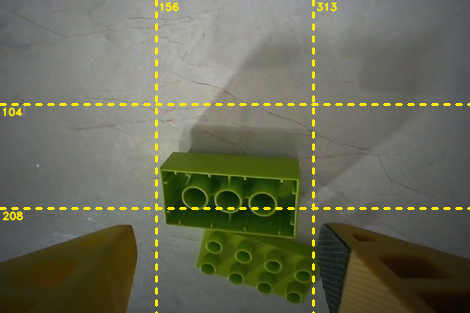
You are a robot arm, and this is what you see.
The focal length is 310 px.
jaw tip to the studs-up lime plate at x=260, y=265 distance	3.5 inches
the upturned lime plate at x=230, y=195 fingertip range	2.3 inches
